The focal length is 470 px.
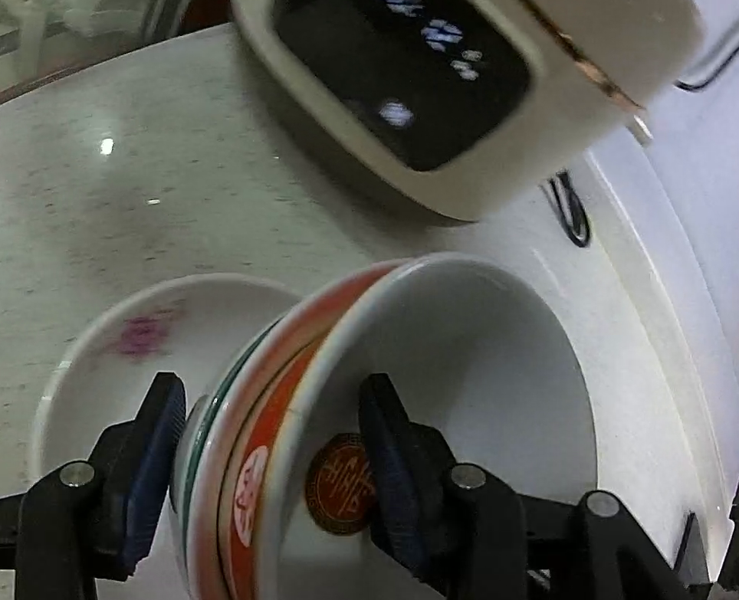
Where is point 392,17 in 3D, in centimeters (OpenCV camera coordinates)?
(1.2, -9.5, 14.1)

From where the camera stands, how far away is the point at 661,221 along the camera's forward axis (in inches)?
14.74

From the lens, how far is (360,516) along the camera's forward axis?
0.105 meters

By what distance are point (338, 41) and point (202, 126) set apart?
0.254 ft

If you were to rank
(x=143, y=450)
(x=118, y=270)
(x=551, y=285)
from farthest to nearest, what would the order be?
(x=551, y=285), (x=118, y=270), (x=143, y=450)

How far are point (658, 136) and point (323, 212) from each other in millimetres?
312

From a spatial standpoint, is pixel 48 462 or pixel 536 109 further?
pixel 536 109

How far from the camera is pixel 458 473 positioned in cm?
7.8

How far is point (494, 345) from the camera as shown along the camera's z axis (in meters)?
0.103

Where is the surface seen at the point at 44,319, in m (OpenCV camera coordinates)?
(-0.111, 0.009, 0.136)

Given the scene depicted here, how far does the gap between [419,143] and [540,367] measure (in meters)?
0.102

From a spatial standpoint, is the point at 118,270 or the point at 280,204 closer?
the point at 118,270

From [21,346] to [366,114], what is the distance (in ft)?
0.505

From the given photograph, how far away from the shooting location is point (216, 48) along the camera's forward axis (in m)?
0.211

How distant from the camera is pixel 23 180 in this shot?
14.0cm

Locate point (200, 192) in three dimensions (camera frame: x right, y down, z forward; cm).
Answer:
(-7.0, -4.5, 18.5)

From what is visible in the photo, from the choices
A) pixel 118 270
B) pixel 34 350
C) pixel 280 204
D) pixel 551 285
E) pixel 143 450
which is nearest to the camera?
pixel 143 450

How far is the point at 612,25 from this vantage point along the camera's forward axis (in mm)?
122

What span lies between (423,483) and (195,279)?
0.097 m

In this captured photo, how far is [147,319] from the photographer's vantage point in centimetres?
13.5

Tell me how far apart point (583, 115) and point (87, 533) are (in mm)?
186

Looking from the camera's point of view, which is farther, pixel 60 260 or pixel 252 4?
pixel 252 4

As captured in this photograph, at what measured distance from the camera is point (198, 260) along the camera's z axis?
177mm
